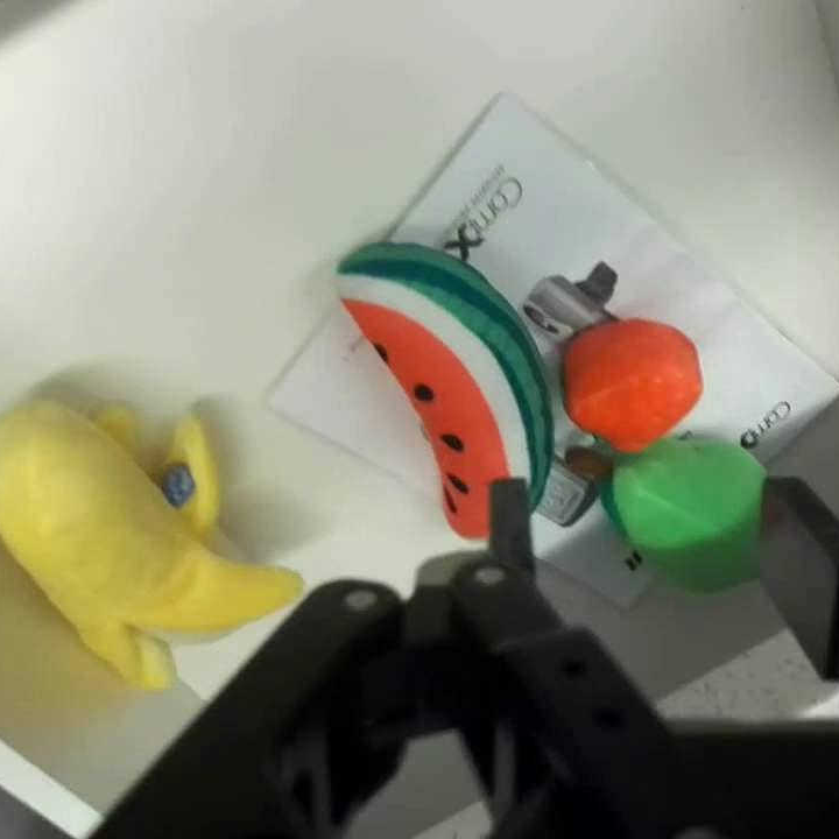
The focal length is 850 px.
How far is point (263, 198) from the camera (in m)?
0.299
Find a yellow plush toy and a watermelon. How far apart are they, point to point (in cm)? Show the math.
Yellow plush toy: at (104, 528), depth ≈ 28.3 cm
Watermelon: at (441, 324), depth ≈ 29.0 cm
Difference across the image ≈ 13.0 cm
Depth difference = 29.0 − 28.3 = 0.7 cm
Distance = √(difference across the image² + depth difference²) = √(13.0² + 0.7²) = 13.0 cm
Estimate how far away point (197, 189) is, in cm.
29.3
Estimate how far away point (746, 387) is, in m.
0.379
